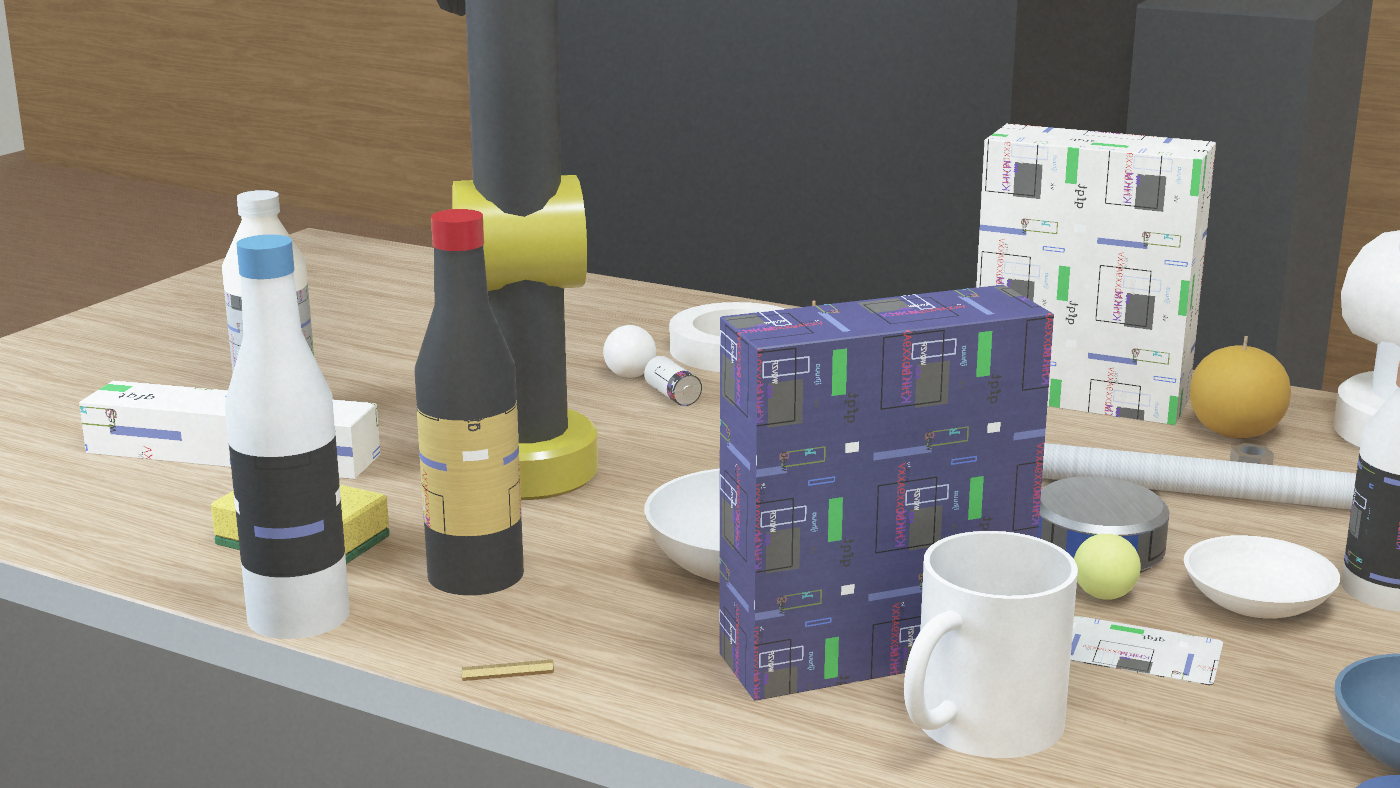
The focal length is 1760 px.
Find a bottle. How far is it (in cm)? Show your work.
Position in the image: (283, 457)
Endpoints: (264, 235), (298, 638)
Span in the image = √((298 − 264)² + (638 − 235)²) = 404 px
Physical span ≈ 23.6 cm
Depth = focal length × physical span / span in the image = 1760 × 23.6 / 404 = 102.8 cm
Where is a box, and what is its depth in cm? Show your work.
Position in the image: (1102, 258)
Endpoints: (1073, 409), (1101, 132)
Span in the image = √((1101 − 1073)² + (409 − 132)²) = 278 px
Physical span ≈ 21.3 cm
Depth = focal length × physical span / span in the image = 1760 × 21.3 / 278 = 134.8 cm
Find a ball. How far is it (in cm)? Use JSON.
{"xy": [629, 351], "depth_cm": 140.9}
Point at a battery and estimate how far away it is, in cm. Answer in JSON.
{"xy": [673, 380], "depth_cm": 136.8}
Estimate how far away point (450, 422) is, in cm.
103.8
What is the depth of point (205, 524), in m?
1.174
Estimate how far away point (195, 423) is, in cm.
125.7
